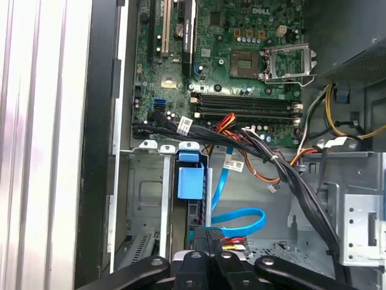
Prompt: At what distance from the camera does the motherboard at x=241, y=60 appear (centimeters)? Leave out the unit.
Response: 35.3

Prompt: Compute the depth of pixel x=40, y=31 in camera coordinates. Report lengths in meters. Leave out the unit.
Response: 0.357

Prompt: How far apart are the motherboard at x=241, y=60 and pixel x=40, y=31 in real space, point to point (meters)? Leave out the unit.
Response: 0.305

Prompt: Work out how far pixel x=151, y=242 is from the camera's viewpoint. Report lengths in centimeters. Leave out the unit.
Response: 30.9

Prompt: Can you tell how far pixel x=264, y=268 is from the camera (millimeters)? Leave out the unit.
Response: 107

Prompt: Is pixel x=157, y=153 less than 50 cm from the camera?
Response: Yes

